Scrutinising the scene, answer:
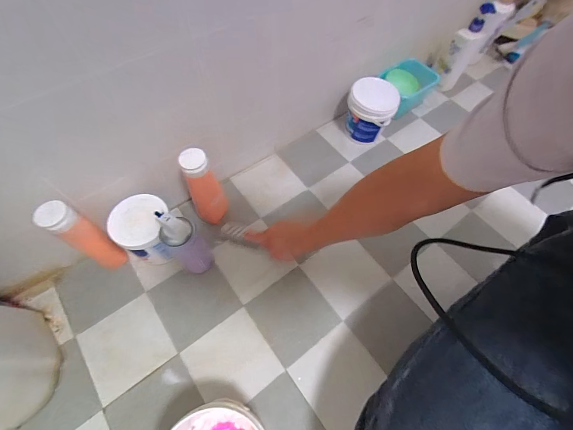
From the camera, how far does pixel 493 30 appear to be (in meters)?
0.930

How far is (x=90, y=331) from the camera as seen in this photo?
0.588 metres

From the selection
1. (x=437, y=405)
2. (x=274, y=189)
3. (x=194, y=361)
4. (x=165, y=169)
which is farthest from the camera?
(x=274, y=189)

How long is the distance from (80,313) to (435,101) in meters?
1.141

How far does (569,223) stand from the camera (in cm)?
34.8

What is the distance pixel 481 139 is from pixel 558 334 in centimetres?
21.4

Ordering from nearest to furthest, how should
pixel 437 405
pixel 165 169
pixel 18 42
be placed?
1. pixel 437 405
2. pixel 18 42
3. pixel 165 169

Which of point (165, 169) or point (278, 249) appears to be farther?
point (165, 169)

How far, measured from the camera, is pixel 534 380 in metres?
0.281

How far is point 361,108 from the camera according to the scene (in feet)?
2.401

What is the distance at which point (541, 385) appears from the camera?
0.277m

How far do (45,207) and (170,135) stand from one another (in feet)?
0.813

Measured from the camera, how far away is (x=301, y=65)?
0.638 meters

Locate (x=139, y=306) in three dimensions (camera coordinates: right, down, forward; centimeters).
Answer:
(-31.4, 19.6, 60.9)

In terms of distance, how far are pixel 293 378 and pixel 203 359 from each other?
0.592 feet

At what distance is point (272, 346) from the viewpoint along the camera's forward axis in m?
0.575

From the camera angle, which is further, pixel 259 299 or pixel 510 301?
pixel 259 299

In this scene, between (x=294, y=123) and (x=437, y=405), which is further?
(x=294, y=123)

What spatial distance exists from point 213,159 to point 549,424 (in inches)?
27.30

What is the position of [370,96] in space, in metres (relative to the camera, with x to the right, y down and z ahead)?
(0.219, -0.308, 0.744)

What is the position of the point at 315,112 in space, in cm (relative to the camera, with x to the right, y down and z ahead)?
(8.1, -29.1, 80.8)

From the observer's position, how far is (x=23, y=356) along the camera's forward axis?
469 mm

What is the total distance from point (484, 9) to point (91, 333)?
49.02 inches
